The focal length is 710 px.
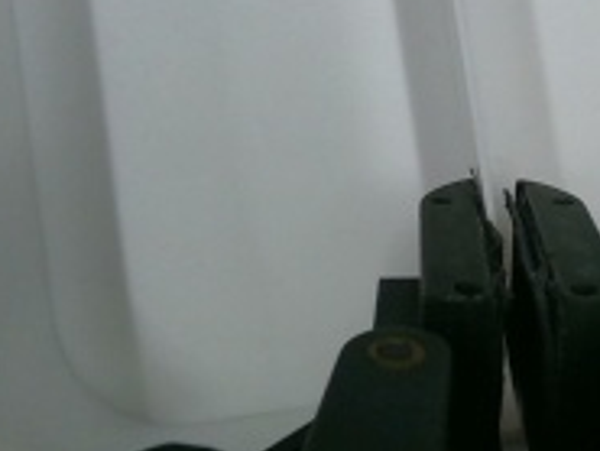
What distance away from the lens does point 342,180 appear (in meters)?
0.164

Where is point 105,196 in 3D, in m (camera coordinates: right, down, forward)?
(-0.045, -0.007, 0.180)

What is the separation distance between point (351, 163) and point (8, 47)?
0.289ft

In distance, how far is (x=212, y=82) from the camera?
0.174 meters

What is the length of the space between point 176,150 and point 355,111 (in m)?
0.044

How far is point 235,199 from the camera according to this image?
0.173 m

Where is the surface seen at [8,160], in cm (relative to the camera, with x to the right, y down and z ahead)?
(-6.6, -1.5, 17.7)

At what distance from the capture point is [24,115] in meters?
0.185

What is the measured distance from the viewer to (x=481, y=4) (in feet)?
0.498

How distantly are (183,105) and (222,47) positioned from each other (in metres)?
0.017

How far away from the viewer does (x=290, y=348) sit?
0.553 feet

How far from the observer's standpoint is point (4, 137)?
178mm

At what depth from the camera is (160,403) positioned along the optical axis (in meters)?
0.175

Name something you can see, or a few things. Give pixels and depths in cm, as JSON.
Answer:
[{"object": "tray", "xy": [241, 98], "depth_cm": 17.2}]

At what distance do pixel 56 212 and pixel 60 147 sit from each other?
1.6 centimetres
